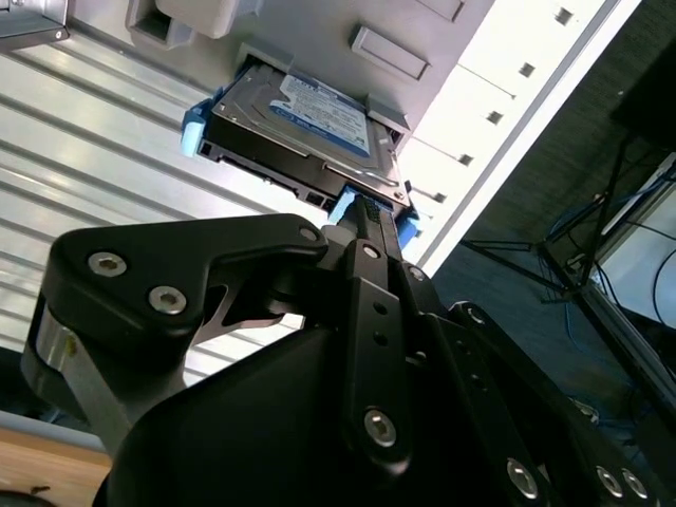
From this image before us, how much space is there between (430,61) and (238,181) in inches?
7.15

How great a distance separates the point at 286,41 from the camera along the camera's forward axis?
294 millimetres

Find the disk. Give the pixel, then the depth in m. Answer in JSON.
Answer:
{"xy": [306, 123], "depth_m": 0.218}

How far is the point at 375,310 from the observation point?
9.9cm

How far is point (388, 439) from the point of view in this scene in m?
0.065

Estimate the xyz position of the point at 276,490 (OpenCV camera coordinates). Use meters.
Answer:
(-0.008, 0.034, 0.058)

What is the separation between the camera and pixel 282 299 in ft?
0.369

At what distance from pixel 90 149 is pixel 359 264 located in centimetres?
32.7

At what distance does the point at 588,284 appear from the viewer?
3.387ft

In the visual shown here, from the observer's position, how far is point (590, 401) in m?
1.759

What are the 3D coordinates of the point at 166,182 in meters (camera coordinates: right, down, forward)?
(-0.148, -0.059, 0.363)

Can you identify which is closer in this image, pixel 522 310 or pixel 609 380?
pixel 522 310

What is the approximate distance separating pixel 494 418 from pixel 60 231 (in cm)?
42.7

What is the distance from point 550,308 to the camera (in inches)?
58.25

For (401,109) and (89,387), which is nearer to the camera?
(89,387)

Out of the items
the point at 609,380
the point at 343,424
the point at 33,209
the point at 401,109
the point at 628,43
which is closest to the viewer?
the point at 343,424

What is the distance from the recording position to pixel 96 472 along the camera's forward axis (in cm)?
83.4

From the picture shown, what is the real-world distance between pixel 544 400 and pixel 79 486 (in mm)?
1055
